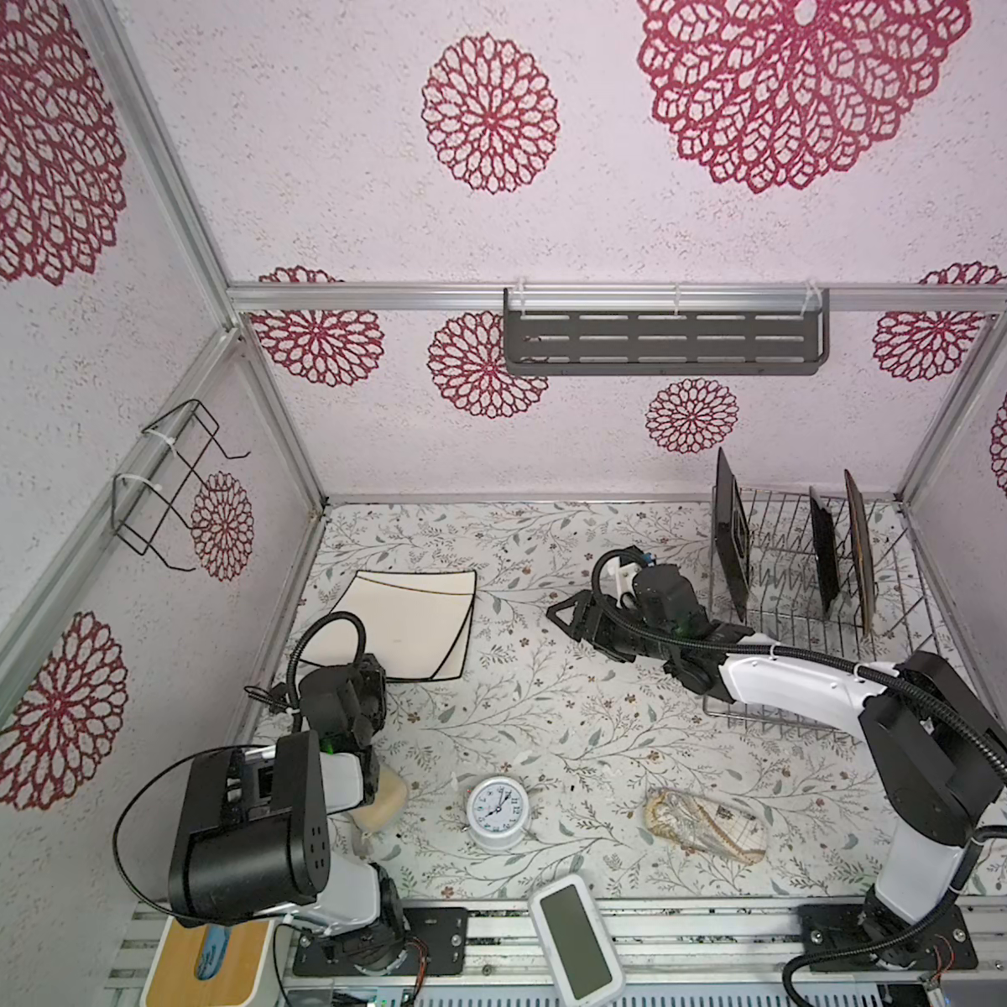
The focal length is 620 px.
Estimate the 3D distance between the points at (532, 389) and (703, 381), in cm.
30.0
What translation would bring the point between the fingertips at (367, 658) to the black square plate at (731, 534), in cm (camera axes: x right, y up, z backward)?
54.2, 18.5, 1.6
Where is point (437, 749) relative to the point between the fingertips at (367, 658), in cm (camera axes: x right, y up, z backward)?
11.0, -13.0, 2.3
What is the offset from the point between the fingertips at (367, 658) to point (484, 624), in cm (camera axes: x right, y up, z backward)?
15.7, 3.9, -11.2
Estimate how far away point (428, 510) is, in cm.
121.9
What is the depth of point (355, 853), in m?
0.802
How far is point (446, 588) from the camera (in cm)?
107.6
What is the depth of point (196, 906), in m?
0.432
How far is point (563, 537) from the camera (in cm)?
117.6
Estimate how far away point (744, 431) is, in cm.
117.6
